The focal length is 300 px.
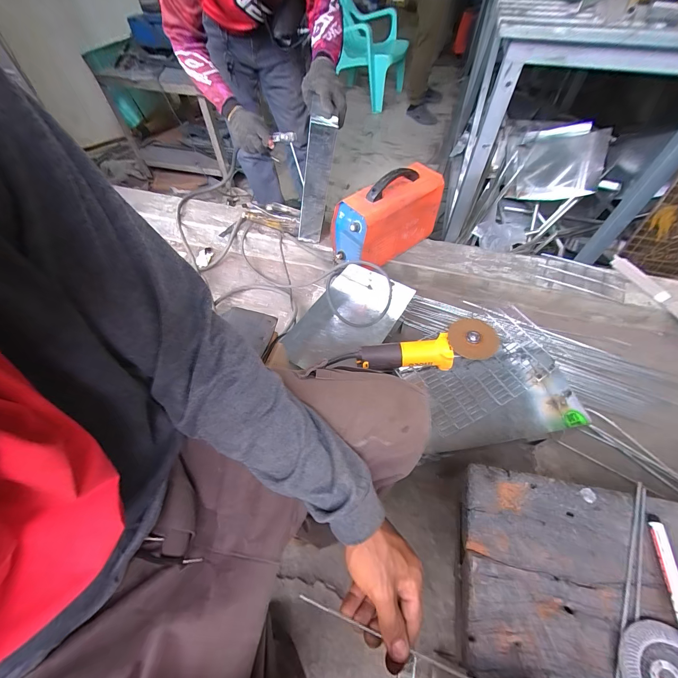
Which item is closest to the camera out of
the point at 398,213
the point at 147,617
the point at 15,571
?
the point at 15,571

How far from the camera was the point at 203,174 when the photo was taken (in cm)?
182.7

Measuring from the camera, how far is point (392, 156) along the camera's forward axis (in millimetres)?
2127

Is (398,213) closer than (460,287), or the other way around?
(398,213)

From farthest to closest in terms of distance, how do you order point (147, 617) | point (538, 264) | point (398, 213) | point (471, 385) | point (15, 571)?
1. point (538, 264)
2. point (398, 213)
3. point (471, 385)
4. point (147, 617)
5. point (15, 571)

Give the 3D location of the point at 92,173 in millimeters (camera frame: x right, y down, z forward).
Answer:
(-161, -108, 198)

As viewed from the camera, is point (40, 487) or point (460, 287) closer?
point (40, 487)

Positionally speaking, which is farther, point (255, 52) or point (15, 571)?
point (255, 52)

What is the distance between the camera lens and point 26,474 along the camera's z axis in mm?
150

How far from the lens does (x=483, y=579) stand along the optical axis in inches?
12.56

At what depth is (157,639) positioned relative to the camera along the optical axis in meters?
0.274

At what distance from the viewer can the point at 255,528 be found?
32.8 centimetres

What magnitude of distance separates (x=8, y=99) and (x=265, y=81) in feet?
4.091

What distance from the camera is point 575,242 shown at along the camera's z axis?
1.412m

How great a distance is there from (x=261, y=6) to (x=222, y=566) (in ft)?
4.097

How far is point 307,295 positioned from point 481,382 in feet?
2.049

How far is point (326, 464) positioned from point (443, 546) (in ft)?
1.738

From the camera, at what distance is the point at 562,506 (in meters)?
0.352

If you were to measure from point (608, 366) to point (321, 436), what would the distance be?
96.8 centimetres

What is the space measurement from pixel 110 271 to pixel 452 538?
0.776 meters

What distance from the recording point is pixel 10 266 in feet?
0.511

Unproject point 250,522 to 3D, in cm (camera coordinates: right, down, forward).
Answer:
(-9.7, 20.2, 33.4)

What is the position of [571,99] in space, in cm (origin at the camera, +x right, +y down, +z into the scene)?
(127.7, -131.5, 166.3)
